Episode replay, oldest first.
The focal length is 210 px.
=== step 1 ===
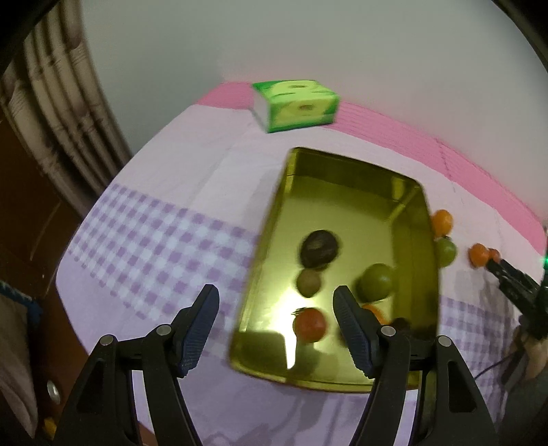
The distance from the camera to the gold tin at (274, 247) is 217 millimetres.
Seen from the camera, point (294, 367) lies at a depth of 159 millimetres.
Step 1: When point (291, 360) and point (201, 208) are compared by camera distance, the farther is point (201, 208).
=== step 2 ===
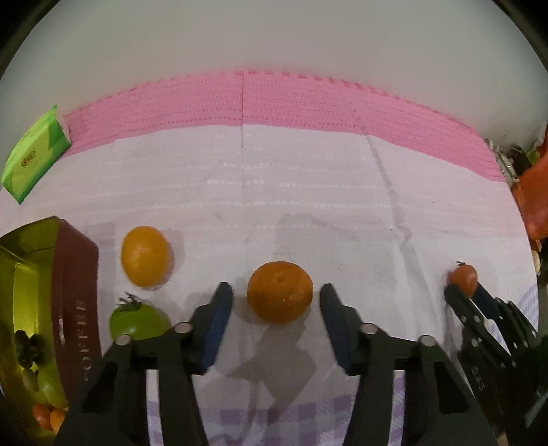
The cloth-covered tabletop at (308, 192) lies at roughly 169 millimetres from the camera.
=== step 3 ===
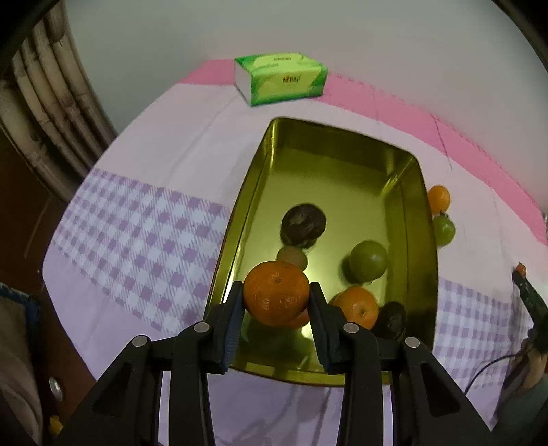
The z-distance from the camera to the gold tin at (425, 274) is 153 millimetres.
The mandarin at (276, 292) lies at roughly 104 millimetres from the camera.
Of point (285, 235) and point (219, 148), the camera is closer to point (285, 235).
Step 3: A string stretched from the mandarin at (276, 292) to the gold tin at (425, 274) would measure 144 millimetres.
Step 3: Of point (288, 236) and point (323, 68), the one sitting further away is point (323, 68).
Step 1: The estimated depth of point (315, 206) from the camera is 245 millimetres.
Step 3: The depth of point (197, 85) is 325 millimetres.
